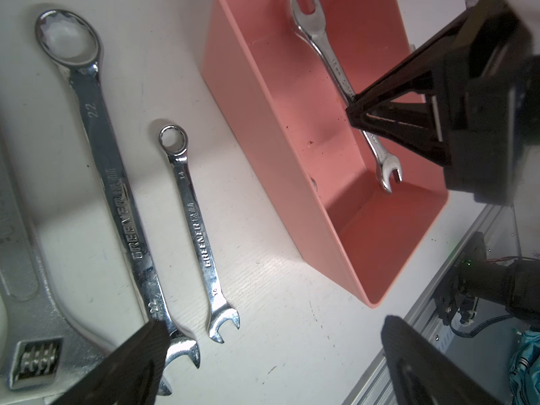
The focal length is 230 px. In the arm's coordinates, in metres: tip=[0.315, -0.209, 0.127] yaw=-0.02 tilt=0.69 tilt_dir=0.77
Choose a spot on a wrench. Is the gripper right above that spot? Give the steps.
Wrench: at (223, 313)
Where the gripper would land: (210, 263)
Error right in the image: about 0.012 m
Error up in the image: about -0.043 m
Image right, in the arm's axes = (cos(yaw), sin(yaw)) = (cos(-0.02), sin(-0.02)) = (1.000, -0.020)
Image up, in the arm's axes = (-sin(yaw), cos(yaw)) = (0.020, 1.000)
Move = error right * image right + error up * image up = 0.012 * (1.000, -0.020) + (-0.043) * (0.020, 1.000) = (0.011, -0.043) m
New position = tip + move = (0.315, -0.209) + (0.011, -0.043) = (0.326, -0.252) m
Distance to move = sqrt(0.011^2 + (-0.043)^2) = 0.044 m
Lined up (within 0.02 m)? 0.044 >= 0.02, so no
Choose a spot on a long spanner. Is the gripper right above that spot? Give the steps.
Long spanner: at (68, 38)
Where the gripper would land: (210, 263)
Error right in the image: about -0.091 m
Error up in the image: about 0.148 m
Image right, in the arm's axes = (cos(yaw), sin(yaw)) = (cos(-0.02), sin(-0.02)) = (1.000, -0.020)
Image up, in the arm's axes = (-sin(yaw), cos(yaw)) = (0.020, 1.000)
Move = error right * image right + error up * image up = -0.091 * (1.000, -0.020) + 0.148 * (0.020, 1.000) = (-0.088, 0.150) m
New position = tip + move = (0.315, -0.209) + (-0.088, 0.150) = (0.227, -0.059) m
Distance to move = sqrt((-0.088)^2 + 0.150^2) = 0.174 m
Lined up (within 0.02 m)? 0.174 >= 0.02, so no
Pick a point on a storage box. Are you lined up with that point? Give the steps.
Storage box: at (358, 230)
Where the gripper would land: (210, 263)
Error right in the image: about 0.164 m
Error up in the image: about 0.018 m
Image right, in the arm's axes = (cos(yaw), sin(yaw)) = (cos(-0.02), sin(-0.02)) = (1.000, -0.020)
Image up, in the arm's axes = (-sin(yaw), cos(yaw)) = (0.020, 1.000)
Move = error right * image right + error up * image up = 0.164 * (1.000, -0.020) + 0.018 * (0.020, 1.000) = (0.164, 0.015) m
New position = tip + move = (0.315, -0.209) + (0.164, 0.015) = (0.479, -0.194) m
Distance to move = sqrt(0.164^2 + 0.015^2) = 0.165 m
Lined up (within 0.02 m)? 0.165 >= 0.02, so no
